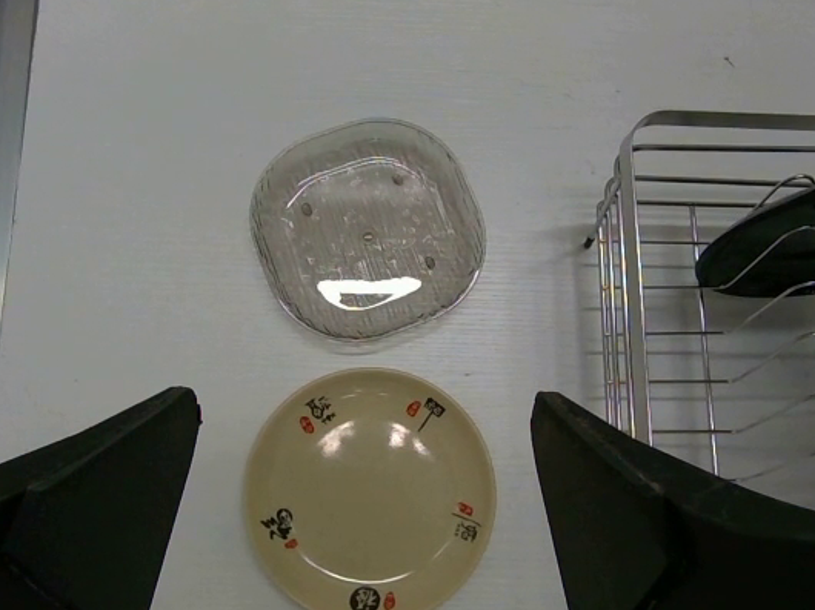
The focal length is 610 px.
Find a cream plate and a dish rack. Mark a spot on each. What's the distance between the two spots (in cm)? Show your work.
Cream plate: at (371, 487), depth ≈ 37.2 cm
Dish rack: at (760, 391), depth ≈ 39.6 cm
Offset across the image ≈ 26.3 cm
Depth offset = 39.6 − 37.2 = 2.4 cm
Distance = √(offset across the image² + depth offset²) = √(26.3² + 2.4²) = 26.4 cm
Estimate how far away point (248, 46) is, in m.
0.43
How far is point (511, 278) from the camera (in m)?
0.41
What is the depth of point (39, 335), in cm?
39.0
